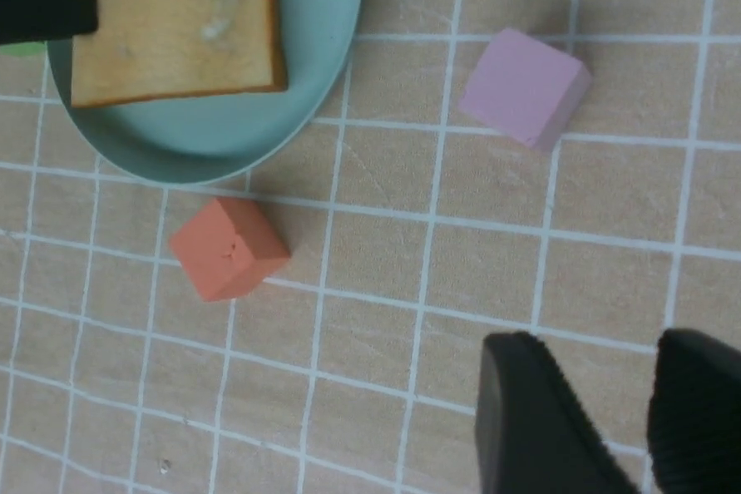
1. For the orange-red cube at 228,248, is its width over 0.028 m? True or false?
True
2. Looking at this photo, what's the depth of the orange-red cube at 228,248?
35.0 cm
